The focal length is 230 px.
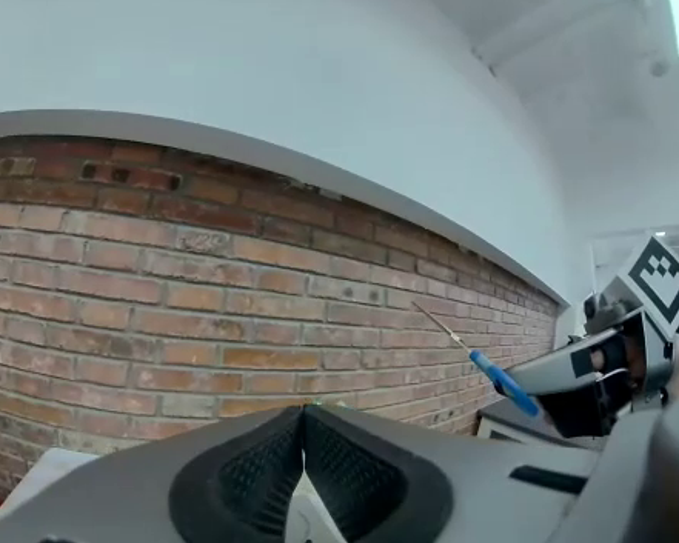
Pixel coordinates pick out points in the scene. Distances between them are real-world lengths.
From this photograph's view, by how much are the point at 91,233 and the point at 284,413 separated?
1.689 ft

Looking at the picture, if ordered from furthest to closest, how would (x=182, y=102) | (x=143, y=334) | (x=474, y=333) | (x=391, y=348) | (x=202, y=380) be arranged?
(x=474, y=333)
(x=391, y=348)
(x=202, y=380)
(x=143, y=334)
(x=182, y=102)

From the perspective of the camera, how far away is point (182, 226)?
400 mm

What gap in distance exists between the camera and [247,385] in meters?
0.435

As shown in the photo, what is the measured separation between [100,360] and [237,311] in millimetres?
302

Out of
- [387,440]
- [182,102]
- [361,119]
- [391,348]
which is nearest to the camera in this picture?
[387,440]

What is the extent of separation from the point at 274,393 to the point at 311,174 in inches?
19.19

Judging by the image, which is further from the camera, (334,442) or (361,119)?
(361,119)

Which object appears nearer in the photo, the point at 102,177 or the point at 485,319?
the point at 102,177

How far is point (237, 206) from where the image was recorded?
466mm

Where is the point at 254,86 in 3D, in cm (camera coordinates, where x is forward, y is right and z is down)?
(35.9, -14.0, -34.9)

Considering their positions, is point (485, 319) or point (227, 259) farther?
point (485, 319)

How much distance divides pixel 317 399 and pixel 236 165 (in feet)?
1.930

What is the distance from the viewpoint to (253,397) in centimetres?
43.9

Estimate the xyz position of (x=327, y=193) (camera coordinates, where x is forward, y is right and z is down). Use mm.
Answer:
(589, -28, -201)

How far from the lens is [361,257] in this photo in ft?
2.063

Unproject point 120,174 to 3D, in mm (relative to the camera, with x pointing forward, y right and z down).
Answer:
(335, -430, -215)

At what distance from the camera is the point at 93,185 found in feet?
0.990

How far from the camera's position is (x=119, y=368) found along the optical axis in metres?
0.300

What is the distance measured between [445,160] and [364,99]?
29.7 centimetres

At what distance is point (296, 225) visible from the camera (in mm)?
536

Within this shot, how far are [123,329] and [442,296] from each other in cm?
91.9

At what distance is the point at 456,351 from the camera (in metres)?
0.850
